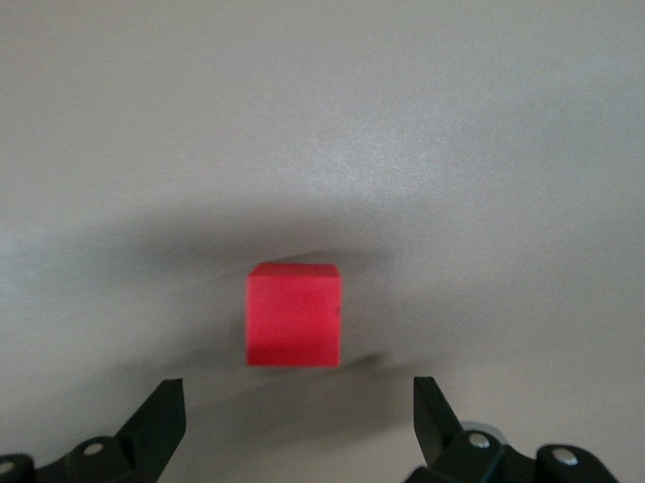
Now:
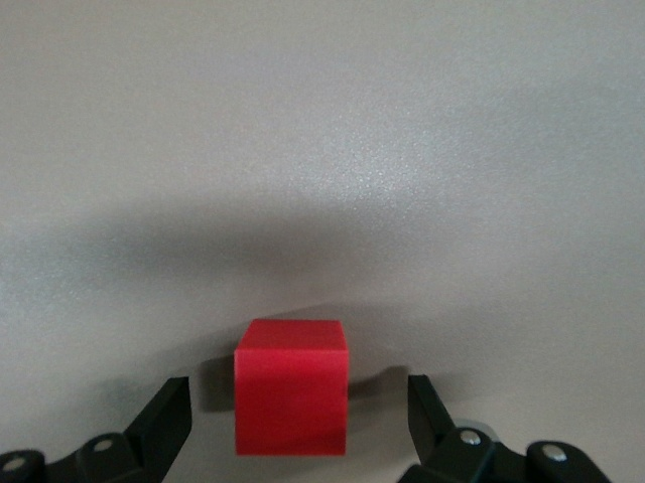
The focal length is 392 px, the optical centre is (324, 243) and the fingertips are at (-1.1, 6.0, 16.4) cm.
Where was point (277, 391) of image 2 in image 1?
[281, 310]
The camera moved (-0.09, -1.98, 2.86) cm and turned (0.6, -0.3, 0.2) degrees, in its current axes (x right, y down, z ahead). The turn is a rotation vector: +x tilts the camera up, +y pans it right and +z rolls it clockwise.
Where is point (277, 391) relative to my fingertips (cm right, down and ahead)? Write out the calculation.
Same point in image 1: (281, 310)
Lens distortion: small
Corrected for the turn = (281, 310) rotated by (-0.6, 0.3, -0.2) degrees = (283, 314)
Disparity in y = 314 - 391 = -77 px
Pixels from centre = 314 - 243 = 71 px
Depth = (focal length * move down - pixels from centre * move ahead) / disparity = (392 * (-1.98) - 71 * 2.86) / (-77) = (-776.16 - 203.06) / (-77) = -979.22 / (-77) = 12.7 cm
Right of the camera = (x - centre x) * depth / focal length = (277 - 324) * 12.7 / 392 = -1.5 cm
Down from the camera = (y - centre y) * depth / focal length = (391 - 243) * 12.7 / 392 = 4.8 cm
Offset = (right, down, depth) - fingertips = (-1.5, 4.8, 12.7) - (-1.1, 6.0, 16.4) = (-0.4, -1.2, -3.7) cm
Would the fingertips close on that exact spot? maybe
